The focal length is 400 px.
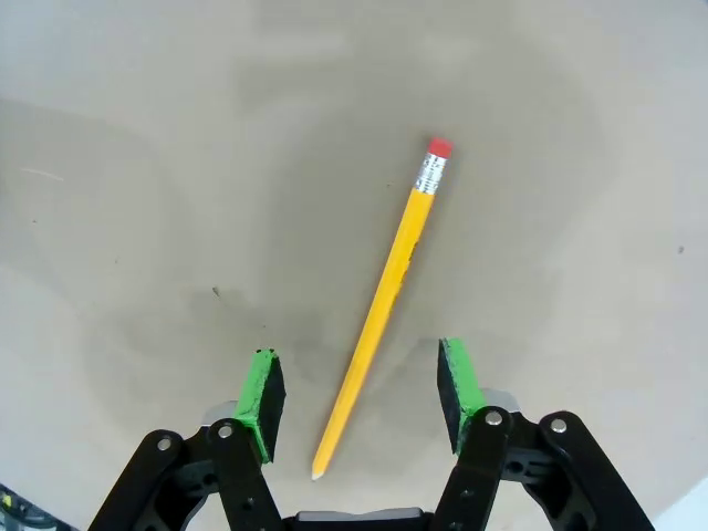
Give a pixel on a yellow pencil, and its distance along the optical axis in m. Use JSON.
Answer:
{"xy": [382, 304], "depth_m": 0.142}

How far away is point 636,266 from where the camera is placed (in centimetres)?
13.8

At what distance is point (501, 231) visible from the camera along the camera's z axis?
13.2cm

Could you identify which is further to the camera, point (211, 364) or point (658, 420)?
point (658, 420)

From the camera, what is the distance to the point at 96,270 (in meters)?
0.14

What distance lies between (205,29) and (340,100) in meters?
0.05

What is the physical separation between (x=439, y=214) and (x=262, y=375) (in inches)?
3.06

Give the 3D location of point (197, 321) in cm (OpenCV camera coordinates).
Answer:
(-6.3, 1.9, 15.1)

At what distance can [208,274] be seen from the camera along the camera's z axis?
0.462 ft

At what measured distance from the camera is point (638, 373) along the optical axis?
0.552 feet

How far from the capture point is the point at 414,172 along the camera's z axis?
0.12 metres

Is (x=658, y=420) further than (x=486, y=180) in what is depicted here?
Yes

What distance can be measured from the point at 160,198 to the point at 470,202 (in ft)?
0.35

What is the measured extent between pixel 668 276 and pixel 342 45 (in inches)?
6.42

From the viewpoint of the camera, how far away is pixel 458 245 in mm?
135

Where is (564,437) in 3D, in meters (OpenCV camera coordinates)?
(0.053, 0.042, 0.087)

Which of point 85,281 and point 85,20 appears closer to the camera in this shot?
point 85,20

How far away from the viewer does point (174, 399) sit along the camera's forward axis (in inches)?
6.86
